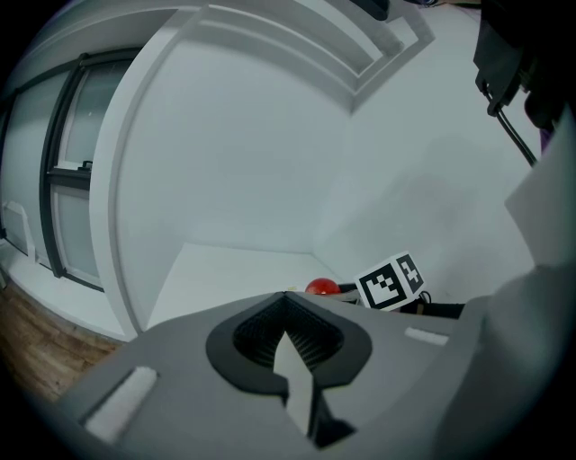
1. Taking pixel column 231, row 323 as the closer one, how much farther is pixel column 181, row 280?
Close to 21.7 centimeters.
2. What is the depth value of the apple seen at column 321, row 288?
It's about 25.9 centimeters away.
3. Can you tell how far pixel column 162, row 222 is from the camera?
The camera is 39.9 centimeters from pixel column 162, row 222.
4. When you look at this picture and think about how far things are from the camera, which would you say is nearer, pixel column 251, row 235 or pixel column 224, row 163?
Pixel column 224, row 163 is closest.
